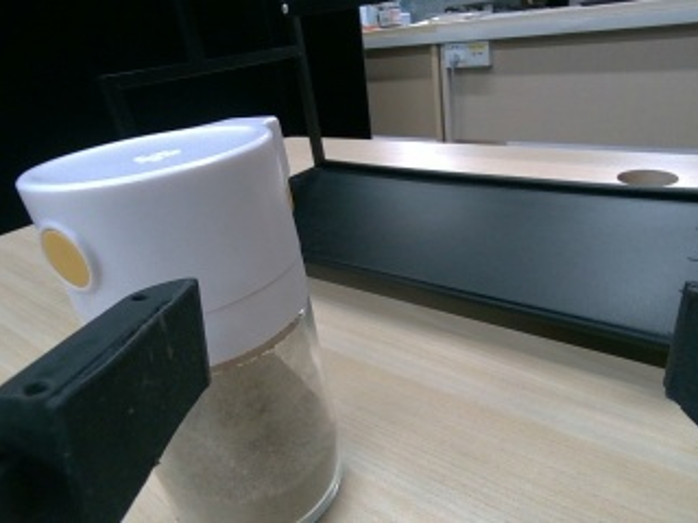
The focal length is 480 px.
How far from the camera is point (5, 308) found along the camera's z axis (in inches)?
14.20

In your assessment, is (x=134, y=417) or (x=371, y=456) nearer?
(x=134, y=417)

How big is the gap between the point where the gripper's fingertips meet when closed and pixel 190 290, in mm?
54

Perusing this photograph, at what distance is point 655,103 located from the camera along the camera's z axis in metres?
1.404

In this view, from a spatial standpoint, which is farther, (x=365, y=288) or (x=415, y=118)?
(x=415, y=118)

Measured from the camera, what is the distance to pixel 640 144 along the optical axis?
58.37 inches

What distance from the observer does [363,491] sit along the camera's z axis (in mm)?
172

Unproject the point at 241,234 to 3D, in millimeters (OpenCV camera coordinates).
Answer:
(-21, -5, 94)

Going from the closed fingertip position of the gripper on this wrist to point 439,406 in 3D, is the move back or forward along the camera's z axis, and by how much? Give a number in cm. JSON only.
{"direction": "forward", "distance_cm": 9.0}

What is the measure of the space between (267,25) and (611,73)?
1.072 meters

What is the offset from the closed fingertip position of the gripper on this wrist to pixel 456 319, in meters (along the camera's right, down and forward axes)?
(0.041, 0.025, 0.144)

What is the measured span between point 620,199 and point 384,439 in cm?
24.5

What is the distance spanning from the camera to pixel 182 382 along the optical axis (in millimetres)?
77

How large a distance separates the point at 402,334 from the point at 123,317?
0.196m

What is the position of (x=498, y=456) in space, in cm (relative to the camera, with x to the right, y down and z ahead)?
(5.6, 7.4, 17.4)

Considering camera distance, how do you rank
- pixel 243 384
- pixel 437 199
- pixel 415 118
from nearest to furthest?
1. pixel 243 384
2. pixel 437 199
3. pixel 415 118

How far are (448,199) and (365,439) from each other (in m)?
0.230

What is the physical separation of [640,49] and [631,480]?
63.47 inches

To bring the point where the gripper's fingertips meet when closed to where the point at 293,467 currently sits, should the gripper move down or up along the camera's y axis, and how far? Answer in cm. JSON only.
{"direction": "down", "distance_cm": 4.8}

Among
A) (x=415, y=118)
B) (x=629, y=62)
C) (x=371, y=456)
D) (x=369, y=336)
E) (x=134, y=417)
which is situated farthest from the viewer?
(x=415, y=118)

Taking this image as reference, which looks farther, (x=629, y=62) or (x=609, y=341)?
(x=629, y=62)

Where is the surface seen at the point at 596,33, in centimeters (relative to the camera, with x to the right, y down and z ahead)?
(77.2, -71.2, 141.1)

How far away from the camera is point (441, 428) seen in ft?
0.627

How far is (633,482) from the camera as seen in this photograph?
6.05 inches

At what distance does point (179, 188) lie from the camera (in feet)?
0.278

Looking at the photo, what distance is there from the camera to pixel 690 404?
7.8cm

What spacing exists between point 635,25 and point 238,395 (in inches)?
65.90
